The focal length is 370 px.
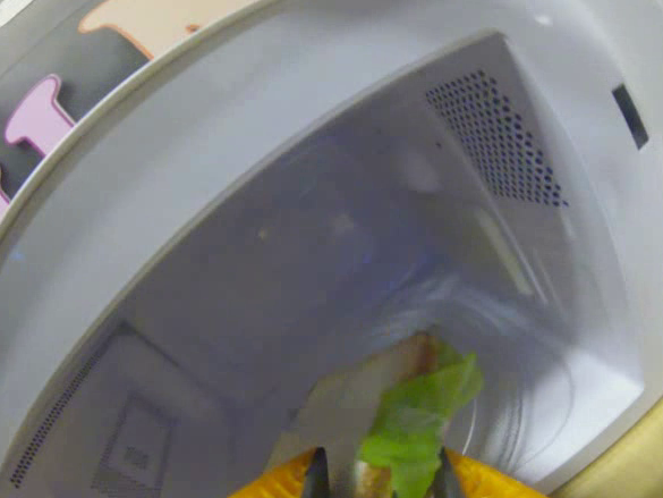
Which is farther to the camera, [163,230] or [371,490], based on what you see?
[371,490]

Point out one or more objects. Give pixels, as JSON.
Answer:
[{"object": "glass turntable", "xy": [542, 393]}, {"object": "sandwich", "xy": [400, 438]}]

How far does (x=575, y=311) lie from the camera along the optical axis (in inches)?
5.52

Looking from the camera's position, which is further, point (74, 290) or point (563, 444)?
point (563, 444)

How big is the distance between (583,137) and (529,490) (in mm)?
122

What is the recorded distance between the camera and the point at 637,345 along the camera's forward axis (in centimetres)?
10.5

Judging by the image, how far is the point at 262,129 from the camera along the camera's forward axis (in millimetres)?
69

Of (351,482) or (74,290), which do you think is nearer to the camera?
(74,290)

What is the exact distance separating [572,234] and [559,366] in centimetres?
10.2

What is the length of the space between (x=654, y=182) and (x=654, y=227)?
0.02 m

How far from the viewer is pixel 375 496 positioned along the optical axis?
0.09 m

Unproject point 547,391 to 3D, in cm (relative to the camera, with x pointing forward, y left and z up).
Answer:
(15.3, -11.4, -8.3)

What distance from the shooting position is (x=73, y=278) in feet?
0.22

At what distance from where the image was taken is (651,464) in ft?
0.32

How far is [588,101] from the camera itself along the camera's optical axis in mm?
76

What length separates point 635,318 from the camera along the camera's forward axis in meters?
0.10

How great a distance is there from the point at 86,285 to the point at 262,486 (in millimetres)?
88

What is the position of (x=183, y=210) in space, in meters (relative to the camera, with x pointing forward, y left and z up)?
(0.070, 0.031, 0.010)
